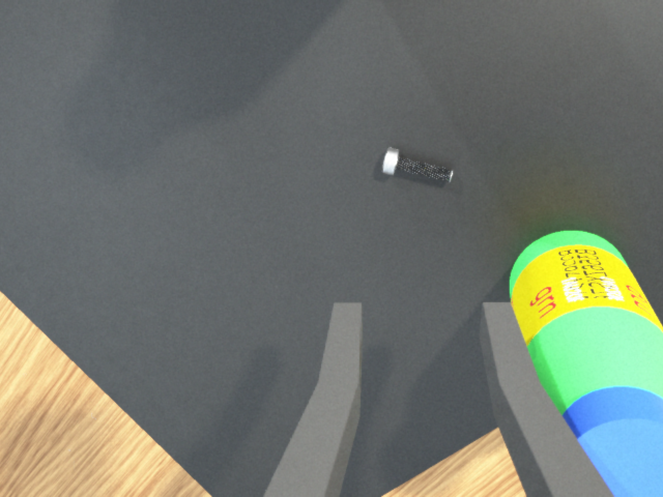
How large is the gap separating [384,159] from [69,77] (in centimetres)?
12.2

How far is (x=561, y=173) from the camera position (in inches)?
9.04

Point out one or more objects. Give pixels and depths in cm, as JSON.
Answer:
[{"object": "bolt", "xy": [409, 166], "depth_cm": 23.3}, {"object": "bottle", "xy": [606, 363], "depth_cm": 16.0}]

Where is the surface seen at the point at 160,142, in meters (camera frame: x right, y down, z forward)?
(-0.065, -0.040, 0.255)

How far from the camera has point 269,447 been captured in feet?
0.974

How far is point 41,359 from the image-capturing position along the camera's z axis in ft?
0.999

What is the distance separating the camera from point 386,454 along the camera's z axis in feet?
0.939

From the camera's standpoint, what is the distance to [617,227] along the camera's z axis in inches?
9.14

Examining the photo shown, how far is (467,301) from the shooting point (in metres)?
0.254

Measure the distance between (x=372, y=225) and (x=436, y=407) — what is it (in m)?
0.083

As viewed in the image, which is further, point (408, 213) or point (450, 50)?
point (408, 213)

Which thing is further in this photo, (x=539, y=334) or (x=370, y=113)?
(x=370, y=113)

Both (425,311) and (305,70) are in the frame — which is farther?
(425,311)

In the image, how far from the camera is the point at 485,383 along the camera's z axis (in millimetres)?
265

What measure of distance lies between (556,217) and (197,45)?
5.60 inches

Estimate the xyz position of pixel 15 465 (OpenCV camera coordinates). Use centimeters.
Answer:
(-15.3, 10.5, 33.1)

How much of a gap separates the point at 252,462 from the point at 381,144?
0.516ft

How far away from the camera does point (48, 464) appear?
1.072 ft
